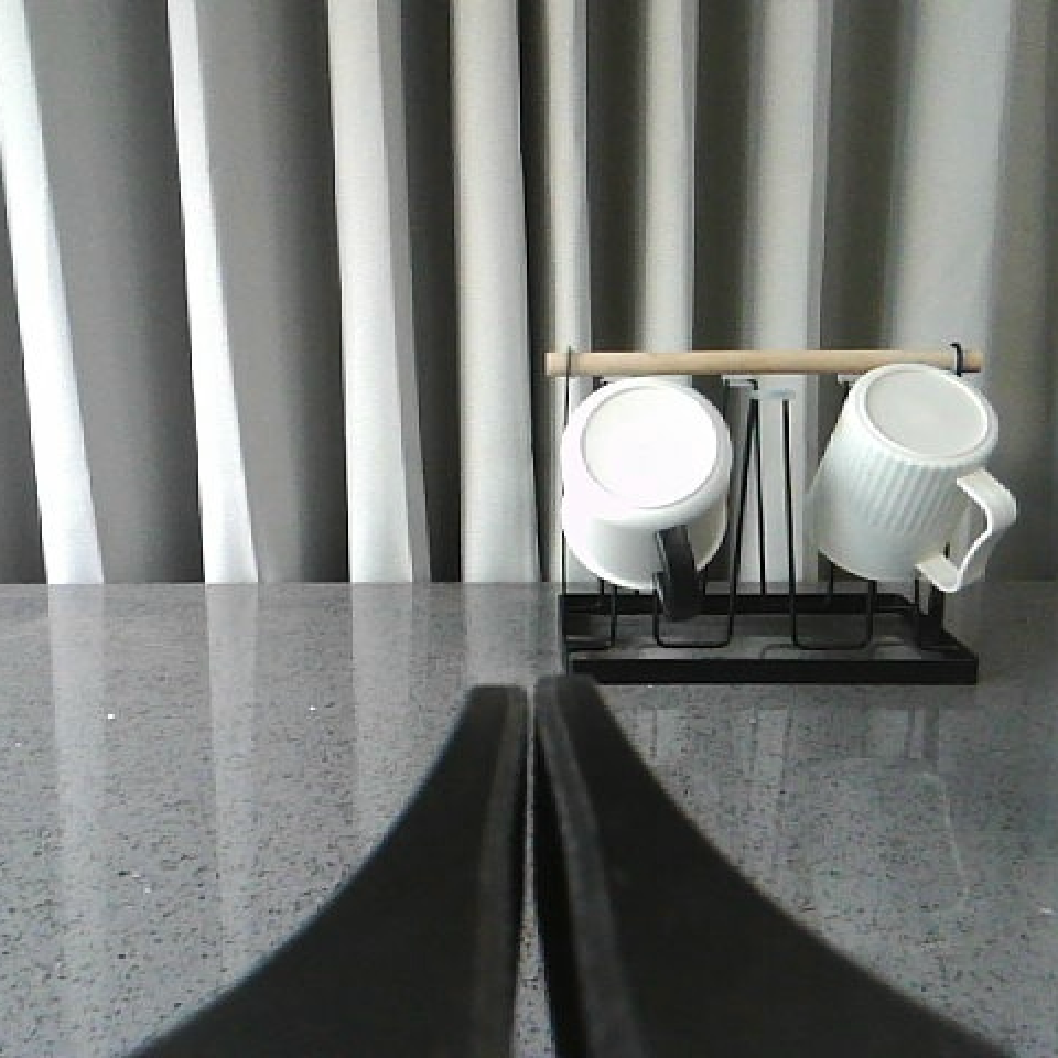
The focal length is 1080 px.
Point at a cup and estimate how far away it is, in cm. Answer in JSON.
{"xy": [900, 474], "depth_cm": 55.0}
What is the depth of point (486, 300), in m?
0.755
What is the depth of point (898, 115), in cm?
76.4
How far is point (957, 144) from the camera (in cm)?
74.0
